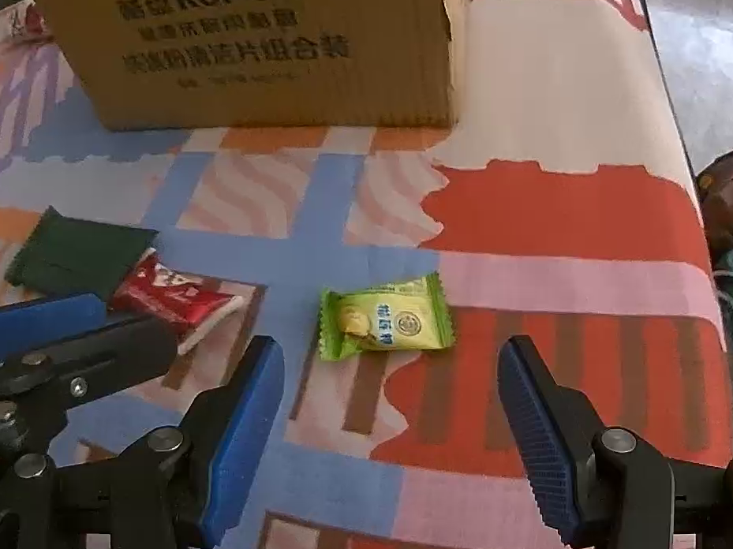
If someone behind the camera can't find the yellow-green snack packet @ (407,313), should I say check to the left or right of the red packet @ (162,292)? right
To tow the yellow-green snack packet @ (407,313) farther from the red packet @ (162,292), which way should the robot drag it, right or left? right
